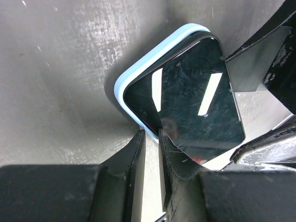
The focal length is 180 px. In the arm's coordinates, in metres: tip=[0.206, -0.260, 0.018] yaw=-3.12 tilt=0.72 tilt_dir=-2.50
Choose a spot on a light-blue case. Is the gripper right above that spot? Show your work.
Light-blue case: pixel (139, 69)
Spot straight below the gripper: (151, 134)
Error right in the image ≈ -0.012 m
Error up in the image ≈ 0.057 m
Image right, in the arm's axes = (cos(yaw), sin(yaw)) = (cos(-3.12), sin(-3.12)) = (-1.000, -0.022)
Image up, in the arm's axes = (-sin(yaw), cos(yaw)) = (0.022, -1.000)
Move = error right × image right + error up × image up = -0.012 × (-1.000, -0.022) + 0.057 × (0.022, -1.000) = (0.013, -0.057) m
New position = tip + move = (0.206, -0.260) + (0.013, -0.057) = (0.219, -0.317) m
Length of the move = √(0.013² + (-0.057)²) = 0.058 m
Lined up (within 0.02 m)? 0.058 ≥ 0.02, so no
